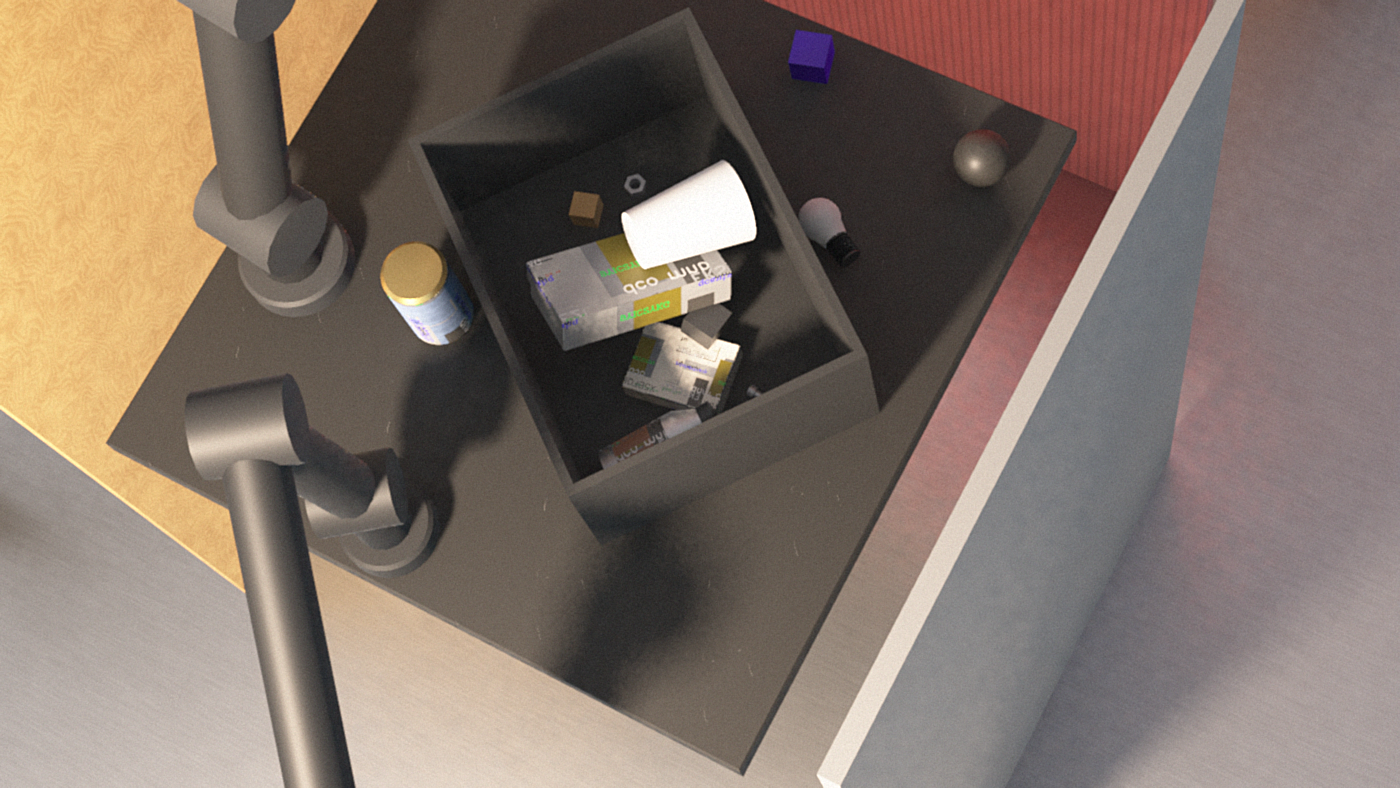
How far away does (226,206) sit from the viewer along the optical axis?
7.446ft

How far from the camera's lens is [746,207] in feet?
7.330

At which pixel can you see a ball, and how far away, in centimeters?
[982, 157], 231.2 centimeters

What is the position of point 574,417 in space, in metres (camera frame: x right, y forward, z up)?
(-0.124, 2.339, -0.023)

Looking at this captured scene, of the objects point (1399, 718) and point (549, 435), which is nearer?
point (549, 435)

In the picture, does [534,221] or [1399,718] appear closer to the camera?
[534,221]

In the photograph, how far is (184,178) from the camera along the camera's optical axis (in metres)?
2.639

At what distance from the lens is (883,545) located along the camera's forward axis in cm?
321.8

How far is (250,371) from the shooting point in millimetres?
2407

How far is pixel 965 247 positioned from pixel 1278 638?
3.354 feet

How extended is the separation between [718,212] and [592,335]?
0.167 metres

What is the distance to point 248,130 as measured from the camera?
216.0 centimetres

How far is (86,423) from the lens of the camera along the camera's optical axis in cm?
267.4

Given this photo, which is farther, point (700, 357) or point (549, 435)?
point (700, 357)

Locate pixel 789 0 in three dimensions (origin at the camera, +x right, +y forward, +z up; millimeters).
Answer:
(125, 3302, 550)

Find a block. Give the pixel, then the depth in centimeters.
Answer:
(586, 209), 238.2 centimeters

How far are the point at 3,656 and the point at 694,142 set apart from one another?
1.488m

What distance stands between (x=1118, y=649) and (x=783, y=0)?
3.310 feet

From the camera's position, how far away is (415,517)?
2.295 meters
